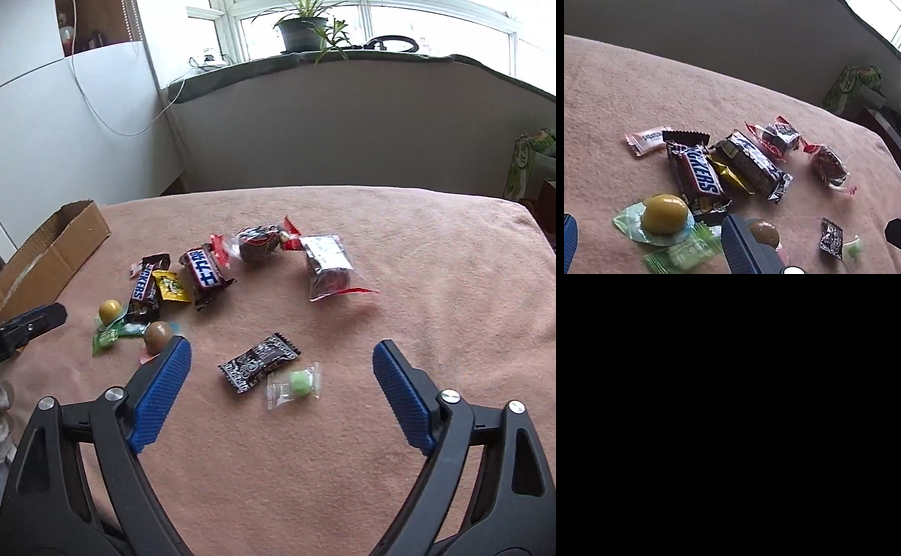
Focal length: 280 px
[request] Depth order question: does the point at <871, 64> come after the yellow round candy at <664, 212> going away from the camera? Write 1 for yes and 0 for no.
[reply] 1
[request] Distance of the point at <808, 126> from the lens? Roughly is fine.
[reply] 0.40 m.
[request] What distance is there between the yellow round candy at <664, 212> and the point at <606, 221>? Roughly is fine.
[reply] 0.04 m.
